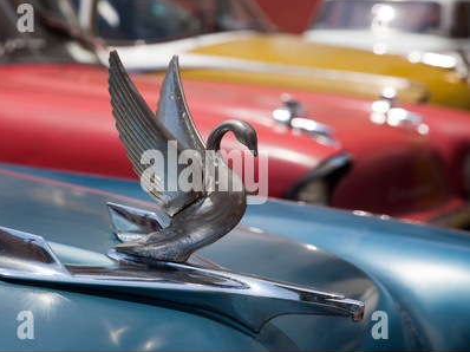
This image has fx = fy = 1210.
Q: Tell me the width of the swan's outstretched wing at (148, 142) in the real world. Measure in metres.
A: 0.05 m
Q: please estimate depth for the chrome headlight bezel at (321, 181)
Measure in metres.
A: 1.86 m
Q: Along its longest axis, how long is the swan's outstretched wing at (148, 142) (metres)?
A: 0.14 m
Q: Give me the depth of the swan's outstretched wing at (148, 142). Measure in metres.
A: 1.01 m
